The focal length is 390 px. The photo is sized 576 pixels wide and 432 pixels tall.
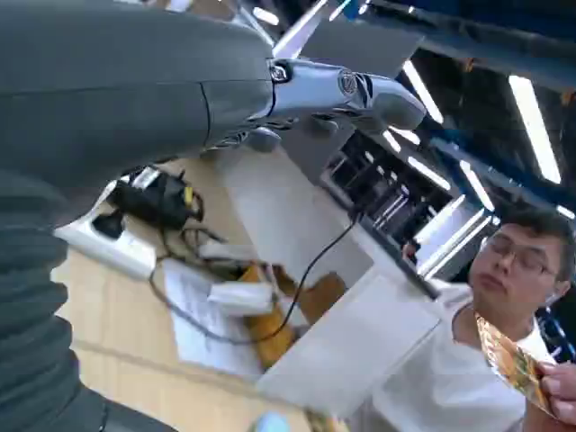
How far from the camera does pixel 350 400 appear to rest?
60.3 centimetres

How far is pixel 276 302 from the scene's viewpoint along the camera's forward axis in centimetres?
62.3

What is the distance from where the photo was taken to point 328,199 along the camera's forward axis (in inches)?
23.19

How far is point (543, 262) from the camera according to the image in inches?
22.54

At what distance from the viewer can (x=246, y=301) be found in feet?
1.98

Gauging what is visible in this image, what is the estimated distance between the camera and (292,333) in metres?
0.60

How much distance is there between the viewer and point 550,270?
22.57 inches

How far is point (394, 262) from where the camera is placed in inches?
19.12
